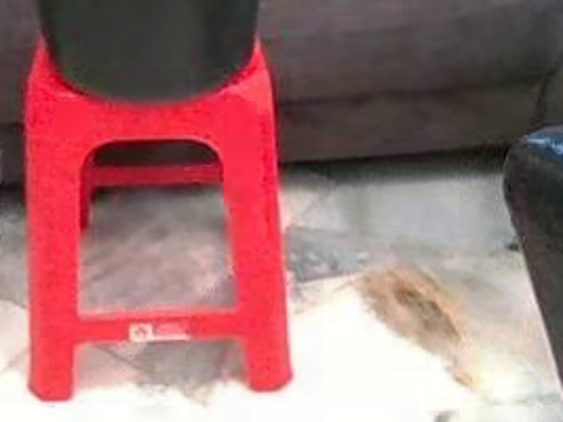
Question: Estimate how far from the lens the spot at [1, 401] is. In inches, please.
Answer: 41.9 inches

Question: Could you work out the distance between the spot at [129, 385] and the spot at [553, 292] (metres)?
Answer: 1.040 metres

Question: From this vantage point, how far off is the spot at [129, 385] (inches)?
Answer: 43.0 inches

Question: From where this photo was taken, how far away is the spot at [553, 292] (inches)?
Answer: 3.8 inches

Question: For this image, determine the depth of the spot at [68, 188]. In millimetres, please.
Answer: 913 millimetres

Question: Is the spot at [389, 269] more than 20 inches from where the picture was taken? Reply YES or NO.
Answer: YES

